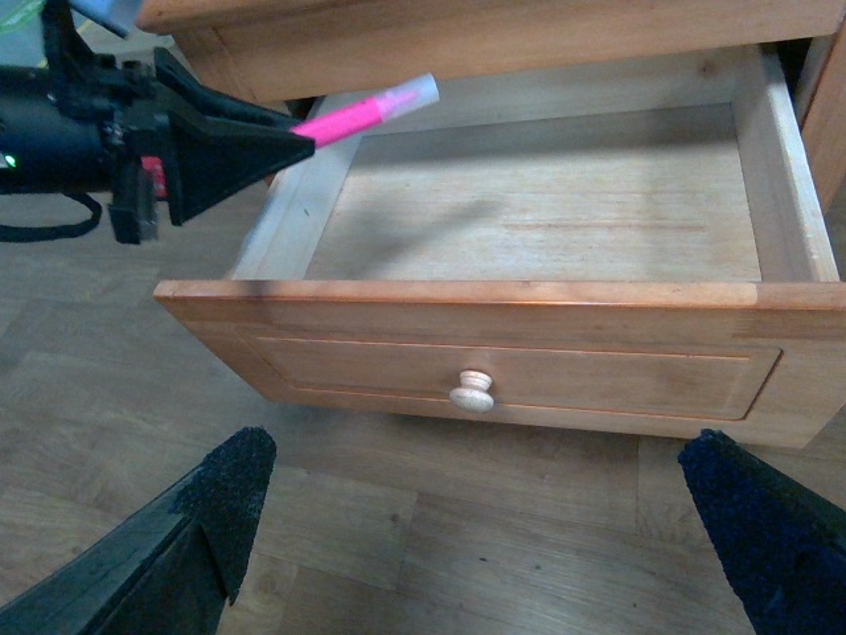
Estimate the straight-line distance from the gripper tips to the drawer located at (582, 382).
Answer: 8.3 inches
I need to center on the marker. Shift left or right?
Answer: Left
Depth to the marker, please.
Answer: 11.4 inches
